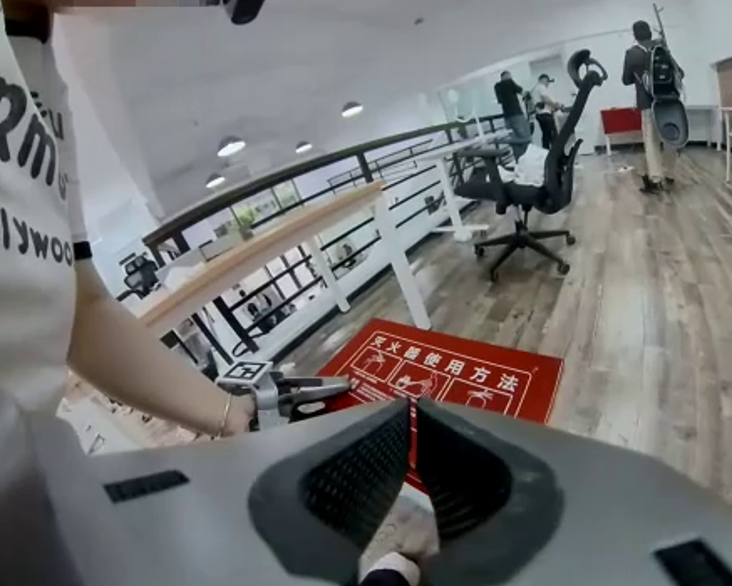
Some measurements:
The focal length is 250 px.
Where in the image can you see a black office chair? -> (536, 195)
